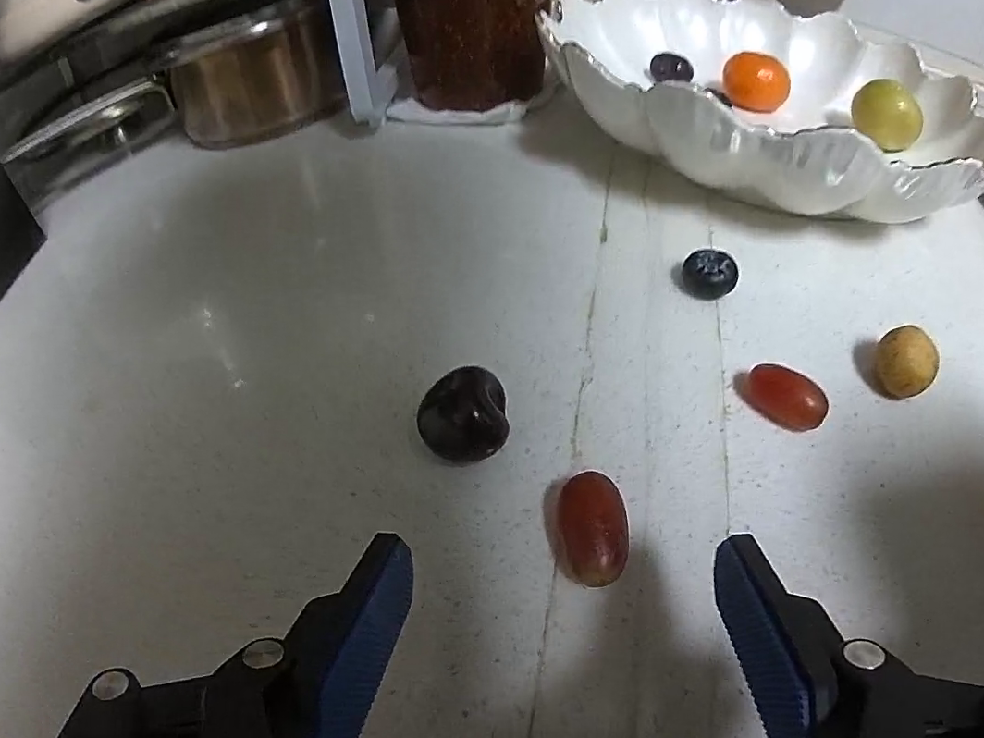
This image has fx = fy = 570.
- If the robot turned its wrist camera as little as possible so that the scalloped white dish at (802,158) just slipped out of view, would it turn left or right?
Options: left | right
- left
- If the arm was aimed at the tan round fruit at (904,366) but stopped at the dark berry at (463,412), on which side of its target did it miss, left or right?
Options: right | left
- left
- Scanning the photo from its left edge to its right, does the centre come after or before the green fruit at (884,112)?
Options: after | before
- before
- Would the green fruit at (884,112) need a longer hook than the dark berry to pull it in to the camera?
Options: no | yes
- yes
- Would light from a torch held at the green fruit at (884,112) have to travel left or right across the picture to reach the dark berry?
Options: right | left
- left
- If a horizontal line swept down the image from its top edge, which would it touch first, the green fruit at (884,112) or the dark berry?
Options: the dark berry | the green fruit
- the green fruit
